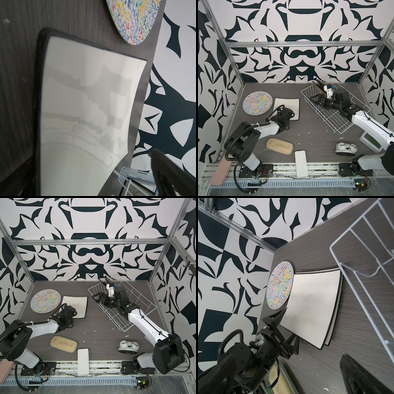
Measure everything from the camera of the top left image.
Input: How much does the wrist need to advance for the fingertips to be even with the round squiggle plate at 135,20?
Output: 16.9 centimeters
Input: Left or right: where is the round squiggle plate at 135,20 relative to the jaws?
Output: right
